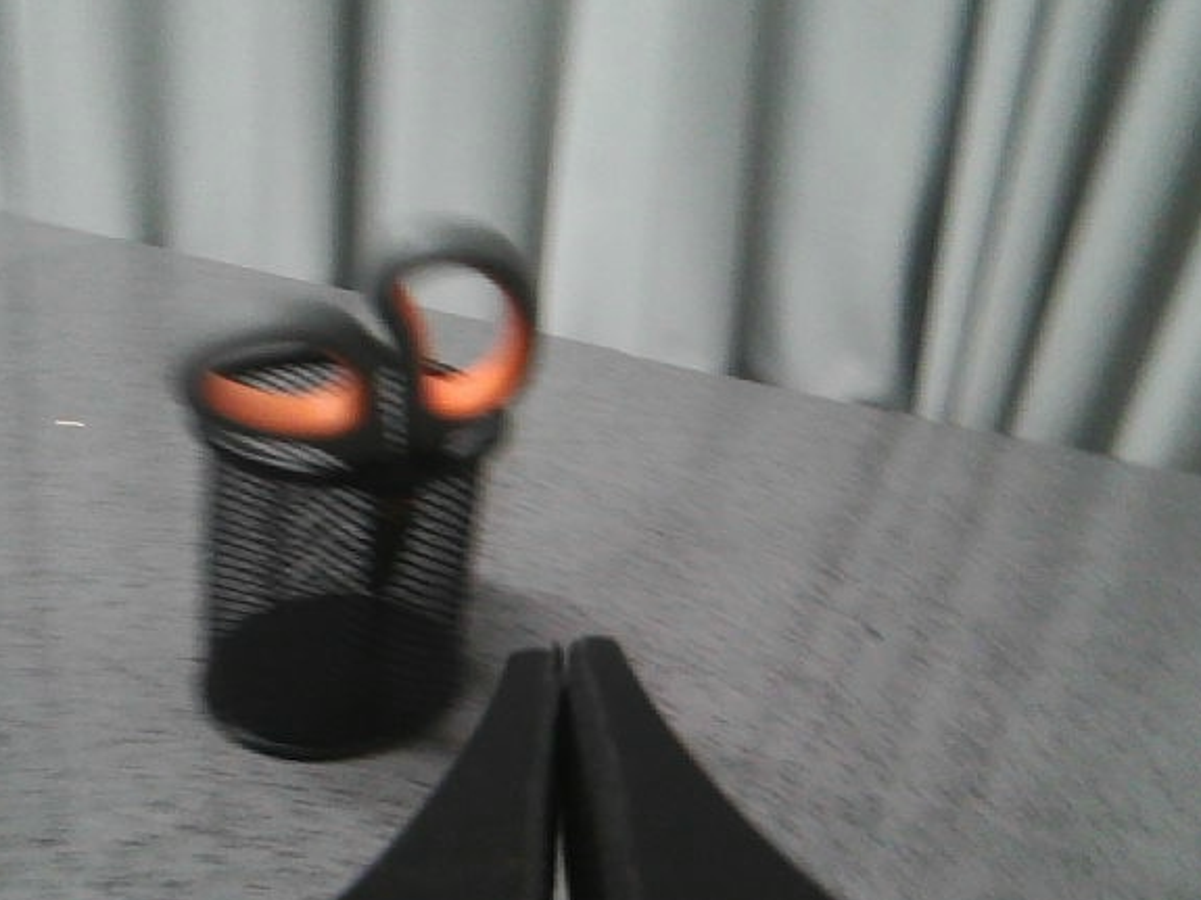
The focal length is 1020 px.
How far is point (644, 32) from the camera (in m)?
0.589
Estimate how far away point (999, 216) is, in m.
0.566
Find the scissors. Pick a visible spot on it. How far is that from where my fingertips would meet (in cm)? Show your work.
Where the fingertips would meet: at (573, 719), depth ~ 11.7 cm
Scissors: at (437, 410), depth ~ 24.1 cm
Forward = object depth - fingertip depth = 24.1 - 11.7 = 12.4 cm
Right of the fingertips ~ -3.1 cm
Down from the fingertips ~ -3.9 cm
Straight-line distance = sqrt(forward**2 + right**2 + down**2) = sqrt(12.4**2 + (-3.1)**2 + (-3.9)**2) = 13.4 cm
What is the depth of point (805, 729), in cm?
33.5
